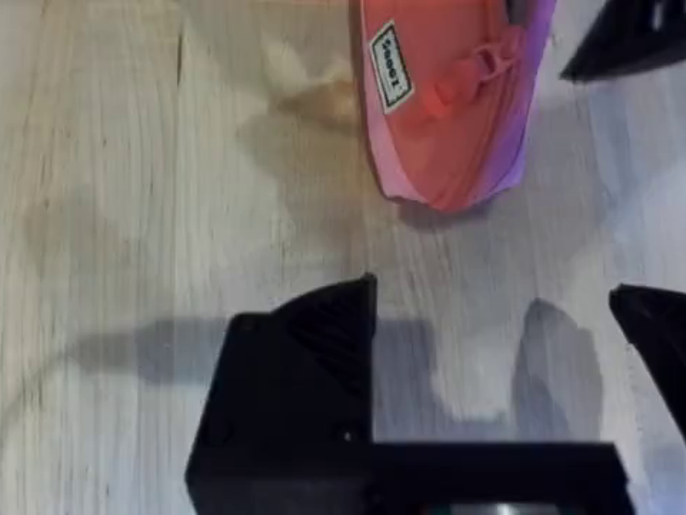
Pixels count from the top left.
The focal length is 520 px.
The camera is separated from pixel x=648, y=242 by 28.0 cm.
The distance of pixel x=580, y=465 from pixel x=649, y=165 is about 24.2 cm.
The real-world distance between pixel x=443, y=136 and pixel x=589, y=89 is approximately 13.9 cm.
